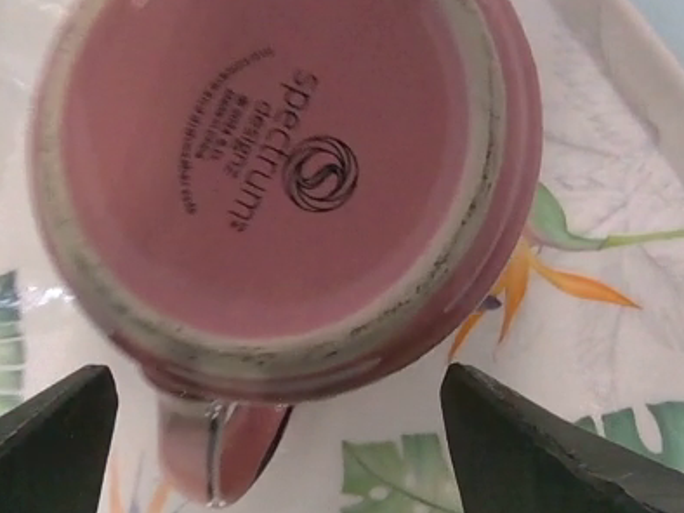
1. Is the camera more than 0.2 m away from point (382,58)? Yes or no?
No.
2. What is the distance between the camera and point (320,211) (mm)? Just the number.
106
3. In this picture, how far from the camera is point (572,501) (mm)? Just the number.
86
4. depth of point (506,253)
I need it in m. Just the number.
0.105
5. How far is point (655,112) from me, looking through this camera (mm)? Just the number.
210
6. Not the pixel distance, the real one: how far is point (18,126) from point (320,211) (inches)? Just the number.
7.2
